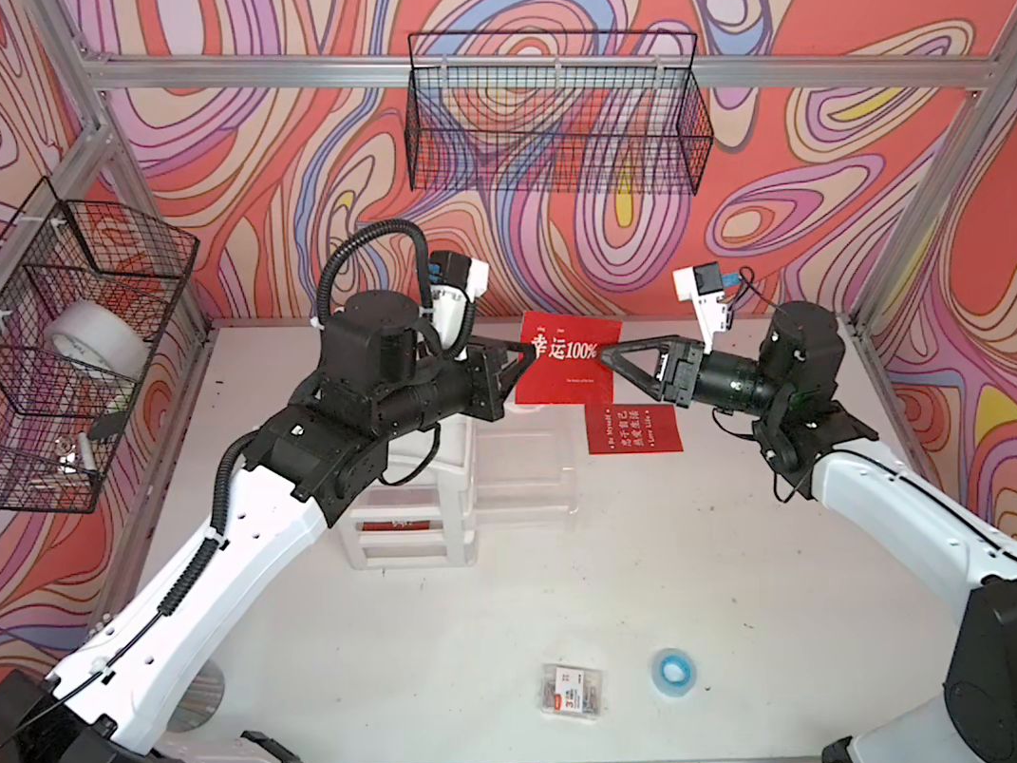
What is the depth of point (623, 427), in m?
1.09
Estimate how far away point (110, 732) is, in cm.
39.1
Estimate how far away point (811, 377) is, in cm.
63.1
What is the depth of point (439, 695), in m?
0.84
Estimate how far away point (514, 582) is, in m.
0.93
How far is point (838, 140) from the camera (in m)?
1.02
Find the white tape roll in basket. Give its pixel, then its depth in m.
(80, 330), 0.767 m
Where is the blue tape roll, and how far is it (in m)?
(675, 671), 0.848 m
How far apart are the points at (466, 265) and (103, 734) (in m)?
0.42
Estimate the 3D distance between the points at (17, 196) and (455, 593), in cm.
69.6
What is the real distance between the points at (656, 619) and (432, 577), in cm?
29.7
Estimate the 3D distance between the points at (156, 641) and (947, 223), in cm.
115.2
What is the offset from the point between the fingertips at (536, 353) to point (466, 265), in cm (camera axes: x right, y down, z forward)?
-6.5, -7.3, -7.8
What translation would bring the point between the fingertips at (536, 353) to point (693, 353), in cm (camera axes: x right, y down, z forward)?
15.3, 0.0, -0.7
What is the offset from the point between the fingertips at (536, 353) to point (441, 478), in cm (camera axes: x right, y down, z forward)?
-10.1, 13.3, 8.2
